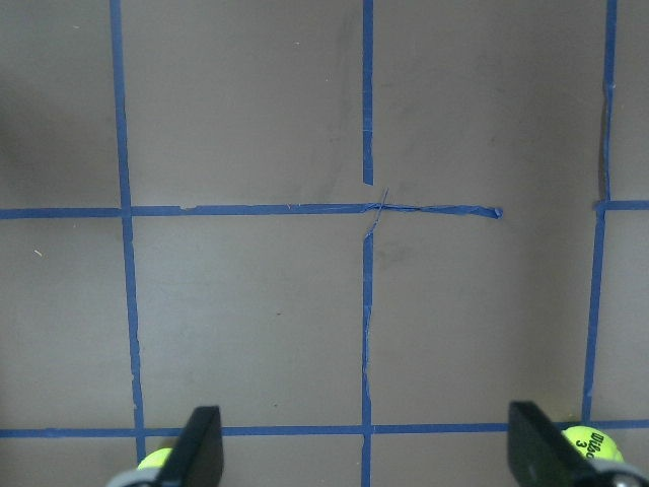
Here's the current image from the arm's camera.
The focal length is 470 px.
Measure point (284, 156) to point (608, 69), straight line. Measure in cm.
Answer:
Around 32.9 cm
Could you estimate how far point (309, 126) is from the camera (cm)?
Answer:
Around 46.4 cm
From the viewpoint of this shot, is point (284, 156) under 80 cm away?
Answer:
Yes
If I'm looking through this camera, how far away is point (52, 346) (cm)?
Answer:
Around 49.4 cm
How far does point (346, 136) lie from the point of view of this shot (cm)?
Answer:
Around 46.6 cm
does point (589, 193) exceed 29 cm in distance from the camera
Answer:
Yes
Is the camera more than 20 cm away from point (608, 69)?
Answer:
Yes
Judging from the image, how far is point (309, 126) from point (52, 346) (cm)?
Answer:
Around 35.3 cm
